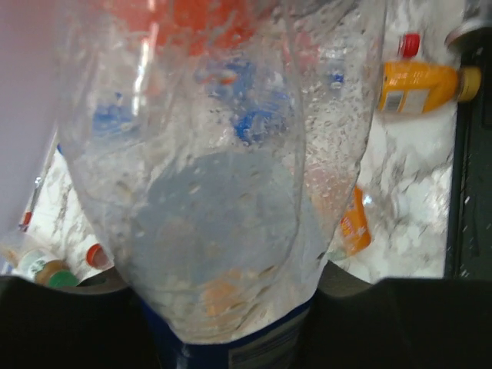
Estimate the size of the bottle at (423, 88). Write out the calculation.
Actual size ≈ 11.6 cm
Opposite edges: (382, 85), (476, 92)
Size in pixels = √((476 − 382)² + (92 − 85)²) = 94 px
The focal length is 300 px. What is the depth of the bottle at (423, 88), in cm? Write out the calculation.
Distance from the camera = focal length × actual size / size in pixels = 300 × 11.6 / 94 = 37.0 cm
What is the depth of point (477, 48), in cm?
39.6
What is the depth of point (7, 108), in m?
0.554
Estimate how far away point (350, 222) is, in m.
0.357
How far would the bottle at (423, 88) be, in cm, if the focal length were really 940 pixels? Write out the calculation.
Distance from the camera = focal length × actual size / size in pixels = 940 × 11.6 / 94 = 116.0 cm
